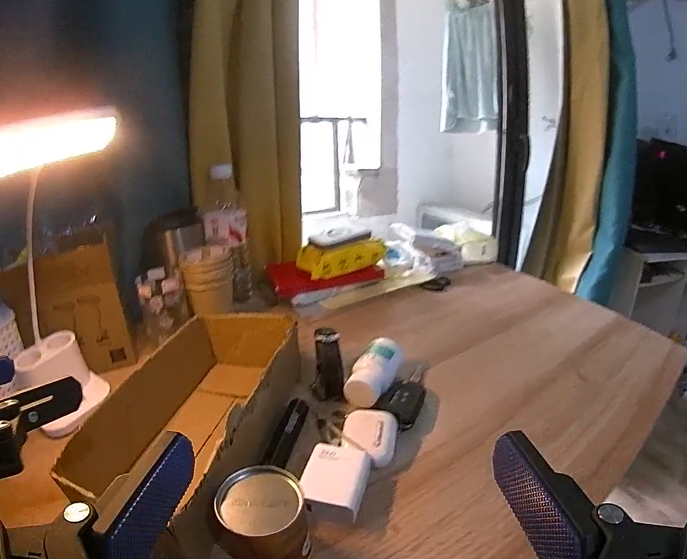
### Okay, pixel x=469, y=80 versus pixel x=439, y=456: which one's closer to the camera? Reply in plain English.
Looking at pixel x=469, y=80 and pixel x=439, y=456, what sits nearer the lens is pixel x=439, y=456.

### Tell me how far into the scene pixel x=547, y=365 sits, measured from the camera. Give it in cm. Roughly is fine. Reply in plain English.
The z-distance from the camera to pixel x=547, y=365 is 41 centimeters.

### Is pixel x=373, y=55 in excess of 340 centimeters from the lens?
No.

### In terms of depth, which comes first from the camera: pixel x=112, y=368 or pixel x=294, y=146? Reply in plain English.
Out of pixel x=112, y=368 and pixel x=294, y=146, closest to the camera is pixel x=112, y=368.

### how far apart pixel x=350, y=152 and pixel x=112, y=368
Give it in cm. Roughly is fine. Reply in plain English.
The real-world distance between pixel x=350, y=152 and pixel x=112, y=368 is approximately 223 centimeters.

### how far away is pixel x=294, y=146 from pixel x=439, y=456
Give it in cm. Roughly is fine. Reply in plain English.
Pixel x=294, y=146 lies at a distance from pixel x=439, y=456 of about 49 centimeters.

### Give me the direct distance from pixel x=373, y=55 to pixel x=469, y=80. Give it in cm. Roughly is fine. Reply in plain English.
The vector from pixel x=373, y=55 to pixel x=469, y=80 has a length of 70 centimeters.

